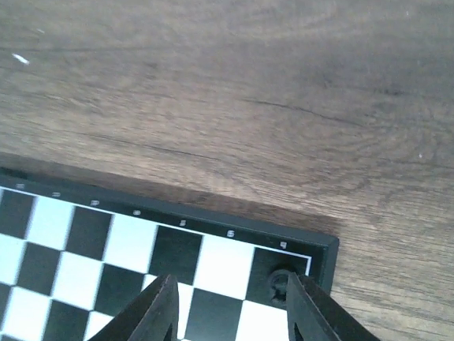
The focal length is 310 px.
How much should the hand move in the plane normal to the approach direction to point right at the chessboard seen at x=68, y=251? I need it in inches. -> left 4.3 / down 2.3
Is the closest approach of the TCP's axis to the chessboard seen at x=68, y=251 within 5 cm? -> No.
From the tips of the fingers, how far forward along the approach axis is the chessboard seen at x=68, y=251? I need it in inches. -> 3.7
